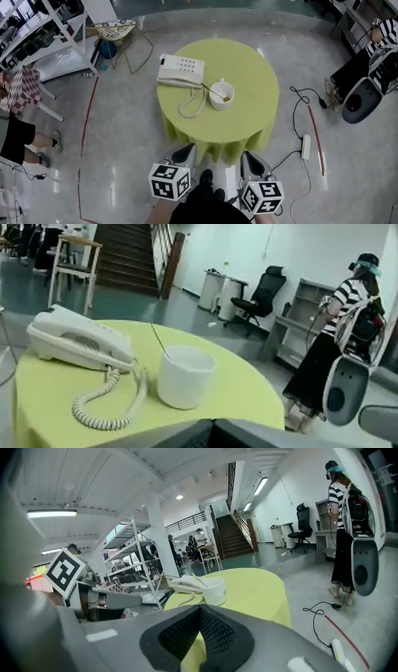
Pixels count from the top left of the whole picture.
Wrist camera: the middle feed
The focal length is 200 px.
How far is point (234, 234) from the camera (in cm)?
385.4
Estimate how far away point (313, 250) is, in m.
2.53
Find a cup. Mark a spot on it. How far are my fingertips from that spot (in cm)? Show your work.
Where the fingertips would meet: at (218, 409), depth ≈ 11.0 cm
Cup: at (185, 376), depth ≈ 30.3 cm
Forward = object depth - fingertip depth = 30.3 - 11.0 = 19.3 cm
Right of the fingertips ≈ -3.8 cm
Down from the fingertips ≈ 4.0 cm
Total distance = √(forward² + right² + down²) = √(19.3² + (-3.8)² + 4.0²) = 20.1 cm
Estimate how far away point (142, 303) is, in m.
2.80
